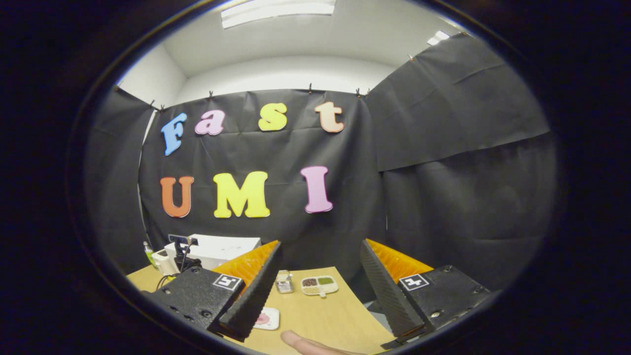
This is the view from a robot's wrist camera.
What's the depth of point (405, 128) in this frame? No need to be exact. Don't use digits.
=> Seventy-five centimetres
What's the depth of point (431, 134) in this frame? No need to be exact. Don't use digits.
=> Fifty-nine centimetres
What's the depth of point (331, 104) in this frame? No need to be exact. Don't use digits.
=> One hundred nine centimetres
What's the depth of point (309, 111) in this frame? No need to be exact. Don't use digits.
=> One hundred five centimetres
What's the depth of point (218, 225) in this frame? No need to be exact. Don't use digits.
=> Seventy-nine centimetres
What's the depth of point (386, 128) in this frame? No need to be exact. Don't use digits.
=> Ninety-three centimetres
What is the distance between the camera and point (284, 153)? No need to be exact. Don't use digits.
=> Ninety-six centimetres
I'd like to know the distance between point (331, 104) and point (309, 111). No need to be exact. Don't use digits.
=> Nineteen centimetres
